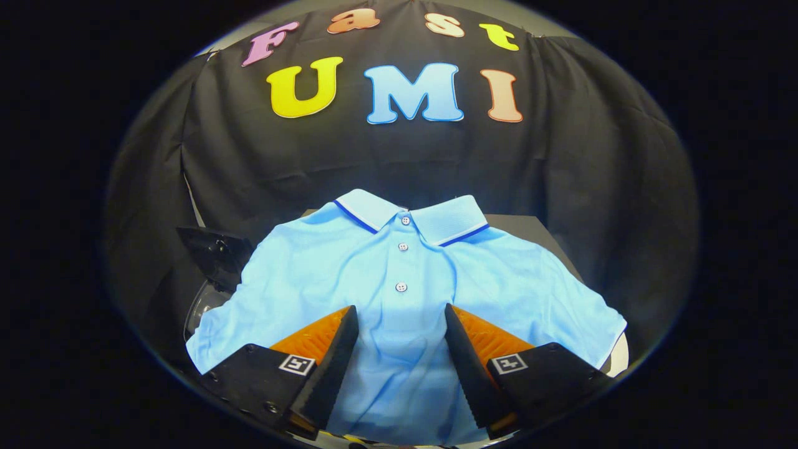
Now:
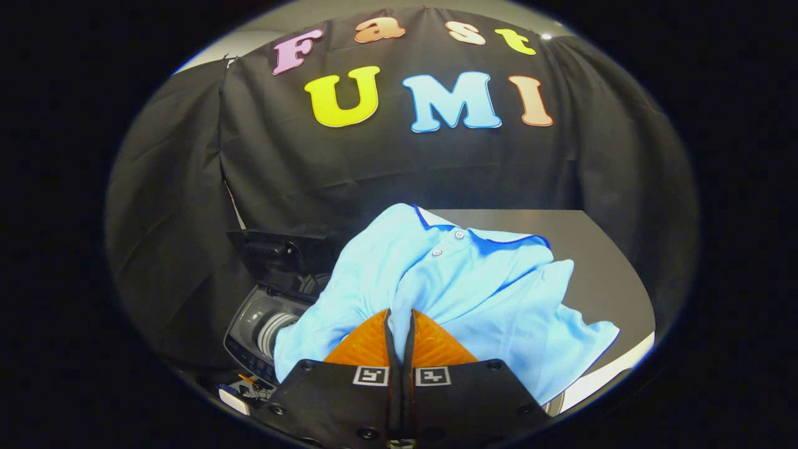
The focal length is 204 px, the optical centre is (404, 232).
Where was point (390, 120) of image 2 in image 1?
[347, 111]
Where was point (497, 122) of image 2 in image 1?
[459, 115]
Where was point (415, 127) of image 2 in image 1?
[371, 118]
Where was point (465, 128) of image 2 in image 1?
[423, 120]
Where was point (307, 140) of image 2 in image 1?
[264, 131]
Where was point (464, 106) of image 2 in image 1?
[425, 98]
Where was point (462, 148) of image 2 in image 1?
[419, 141]
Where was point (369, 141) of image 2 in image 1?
[322, 132]
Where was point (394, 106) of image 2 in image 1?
[352, 97]
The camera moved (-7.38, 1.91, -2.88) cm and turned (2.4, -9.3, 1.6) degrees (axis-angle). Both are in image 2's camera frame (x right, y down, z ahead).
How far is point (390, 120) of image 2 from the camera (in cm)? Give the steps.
Match in image 1: (347, 111)
Lens distortion: too large to triangulate
Depth: about 70.1 cm
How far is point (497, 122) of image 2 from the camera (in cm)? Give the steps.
Match in image 1: (459, 115)
Lens distortion: too large to triangulate
Depth: about 64.1 cm
